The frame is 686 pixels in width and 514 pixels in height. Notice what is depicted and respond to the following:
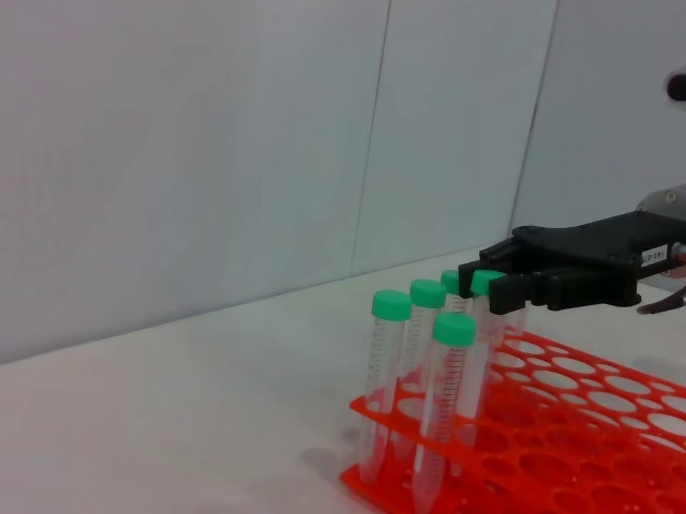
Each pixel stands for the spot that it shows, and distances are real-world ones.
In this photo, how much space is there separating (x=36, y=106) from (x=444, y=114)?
18.96 inches

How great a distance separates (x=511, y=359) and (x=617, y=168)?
1.761 feet

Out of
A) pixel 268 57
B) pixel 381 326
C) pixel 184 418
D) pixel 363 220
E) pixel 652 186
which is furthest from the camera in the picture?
pixel 652 186

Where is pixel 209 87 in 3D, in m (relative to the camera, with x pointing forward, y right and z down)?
(0.512, -0.099, -0.135)

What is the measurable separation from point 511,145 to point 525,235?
1.861 feet

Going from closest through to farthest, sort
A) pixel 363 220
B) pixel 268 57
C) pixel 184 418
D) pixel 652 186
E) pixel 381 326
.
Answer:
pixel 381 326 < pixel 184 418 < pixel 268 57 < pixel 363 220 < pixel 652 186

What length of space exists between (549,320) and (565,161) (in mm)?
329

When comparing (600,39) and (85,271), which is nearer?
(85,271)

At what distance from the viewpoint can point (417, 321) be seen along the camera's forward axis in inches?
14.65

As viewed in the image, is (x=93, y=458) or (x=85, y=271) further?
(x=85, y=271)

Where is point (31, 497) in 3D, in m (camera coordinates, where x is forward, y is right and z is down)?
(0.332, -0.153, 0.120)

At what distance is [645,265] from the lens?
0.37 m

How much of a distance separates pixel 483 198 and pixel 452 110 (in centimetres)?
17.4

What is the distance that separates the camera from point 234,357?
1.679ft

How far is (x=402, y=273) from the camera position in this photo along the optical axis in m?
0.78

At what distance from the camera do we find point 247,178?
572mm

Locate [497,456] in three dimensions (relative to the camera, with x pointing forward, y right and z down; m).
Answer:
(0.336, 0.083, 0.101)

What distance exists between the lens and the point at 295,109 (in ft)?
1.93

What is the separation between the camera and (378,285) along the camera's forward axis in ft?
2.40

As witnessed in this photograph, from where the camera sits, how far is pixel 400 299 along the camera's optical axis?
34.3cm

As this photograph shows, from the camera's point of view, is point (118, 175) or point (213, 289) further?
point (213, 289)

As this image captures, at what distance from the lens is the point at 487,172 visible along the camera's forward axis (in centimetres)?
90.0

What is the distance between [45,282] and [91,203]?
0.208ft
